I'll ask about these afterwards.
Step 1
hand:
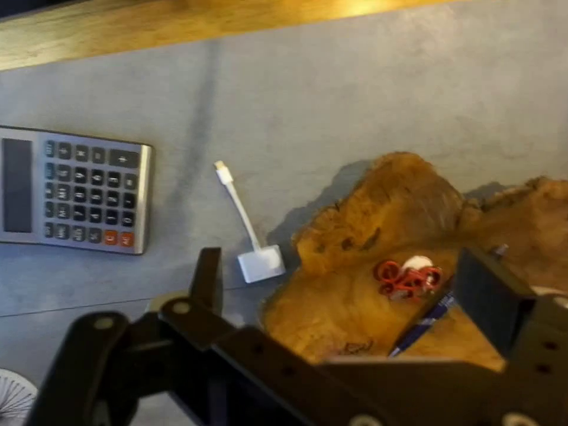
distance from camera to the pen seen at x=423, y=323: 39.7 cm
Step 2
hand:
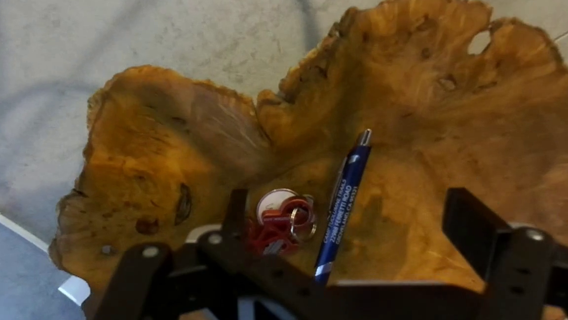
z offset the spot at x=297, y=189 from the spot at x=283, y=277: 14.0 cm
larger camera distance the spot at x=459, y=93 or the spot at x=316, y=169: the spot at x=316, y=169
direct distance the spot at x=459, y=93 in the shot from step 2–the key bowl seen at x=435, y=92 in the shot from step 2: 1.2 cm
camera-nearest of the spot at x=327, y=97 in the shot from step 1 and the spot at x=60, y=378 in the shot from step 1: the spot at x=60, y=378 in the shot from step 1
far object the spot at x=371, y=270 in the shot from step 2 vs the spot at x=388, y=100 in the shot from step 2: the spot at x=371, y=270 in the shot from step 2
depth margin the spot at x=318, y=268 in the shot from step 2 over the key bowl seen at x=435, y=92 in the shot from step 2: 4.2 cm
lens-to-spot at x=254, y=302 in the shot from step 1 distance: 41.5 cm
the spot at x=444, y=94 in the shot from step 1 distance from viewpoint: 36.5 cm
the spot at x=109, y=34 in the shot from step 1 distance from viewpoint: 115.2 cm
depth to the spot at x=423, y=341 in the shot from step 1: 41.2 cm
